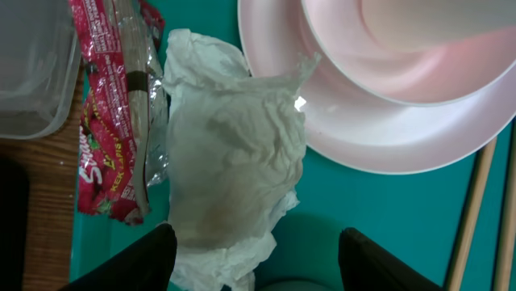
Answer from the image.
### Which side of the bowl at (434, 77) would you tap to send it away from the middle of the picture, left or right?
left

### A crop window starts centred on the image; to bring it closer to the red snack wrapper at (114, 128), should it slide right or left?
left

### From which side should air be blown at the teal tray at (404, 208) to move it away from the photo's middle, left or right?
left

